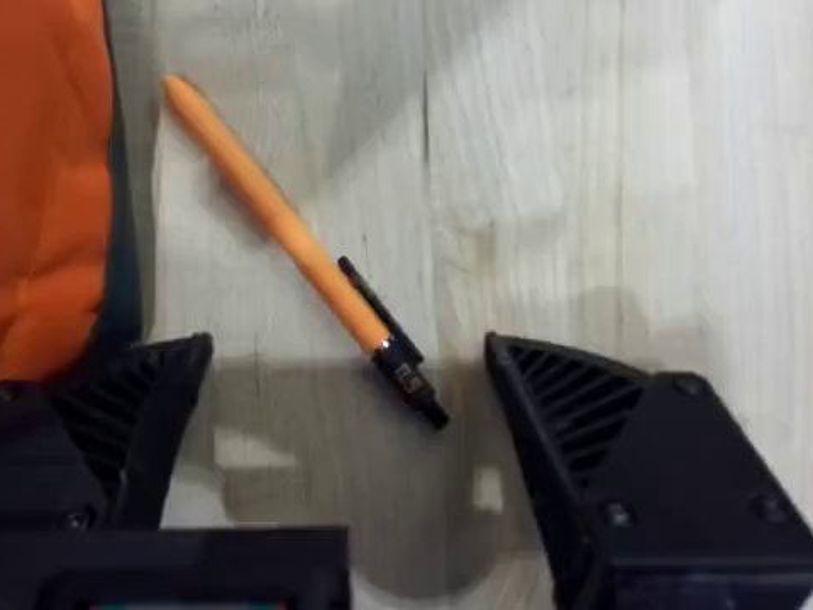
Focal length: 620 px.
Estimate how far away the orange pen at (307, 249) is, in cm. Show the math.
True size ≈ 14.6 cm
Edge pixels: (165, 81), (448, 416)
Size in the image = √((448 − 165)² + (416 − 81)²) = 439 px
Depth = focal length × true size / size in the image = 620 × 14.6 / 439 = 20.6 cm
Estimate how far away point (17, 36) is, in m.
0.15
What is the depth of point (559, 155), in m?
0.21
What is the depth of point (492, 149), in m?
0.21
